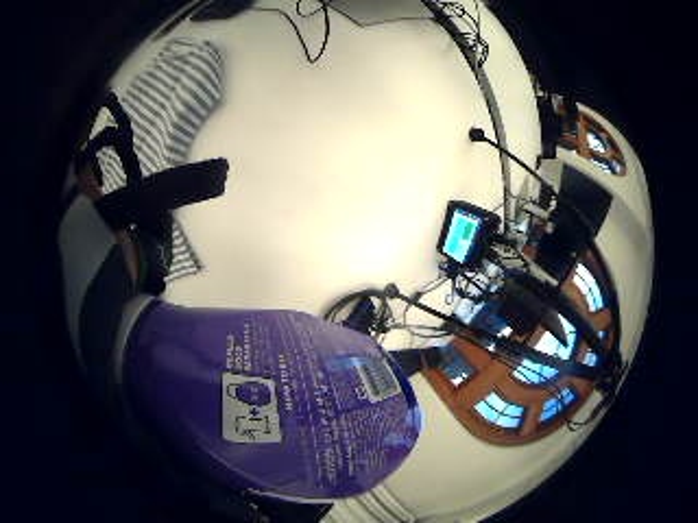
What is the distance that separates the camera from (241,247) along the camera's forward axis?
20.3 centimetres

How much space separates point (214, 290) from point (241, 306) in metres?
0.053

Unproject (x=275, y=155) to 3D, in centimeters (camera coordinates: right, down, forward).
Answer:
(-9.6, -11.9, 17.2)

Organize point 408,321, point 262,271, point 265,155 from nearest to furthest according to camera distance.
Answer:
point 265,155
point 262,271
point 408,321

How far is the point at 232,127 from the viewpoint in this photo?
13.1 cm

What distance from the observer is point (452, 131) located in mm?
245

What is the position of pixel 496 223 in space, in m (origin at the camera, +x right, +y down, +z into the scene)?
(0.291, -0.059, 0.267)

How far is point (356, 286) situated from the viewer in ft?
1.085

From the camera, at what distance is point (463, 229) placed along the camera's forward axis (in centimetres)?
31.1

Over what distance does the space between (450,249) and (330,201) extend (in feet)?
0.955

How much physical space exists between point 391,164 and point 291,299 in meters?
0.286

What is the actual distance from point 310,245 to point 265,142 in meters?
0.156

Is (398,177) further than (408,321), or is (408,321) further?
(408,321)

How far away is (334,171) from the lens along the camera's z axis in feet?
0.696

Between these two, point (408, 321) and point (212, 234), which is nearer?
point (212, 234)

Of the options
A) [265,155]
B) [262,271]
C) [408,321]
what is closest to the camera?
[265,155]

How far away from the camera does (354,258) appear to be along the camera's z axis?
295mm

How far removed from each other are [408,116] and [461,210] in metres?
0.214

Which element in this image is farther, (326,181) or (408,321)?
(408,321)

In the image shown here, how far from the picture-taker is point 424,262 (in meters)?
0.386

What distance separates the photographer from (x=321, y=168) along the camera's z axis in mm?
204

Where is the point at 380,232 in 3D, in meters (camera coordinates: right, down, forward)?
(0.047, -0.036, 0.292)

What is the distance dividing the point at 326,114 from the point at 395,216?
0.654ft
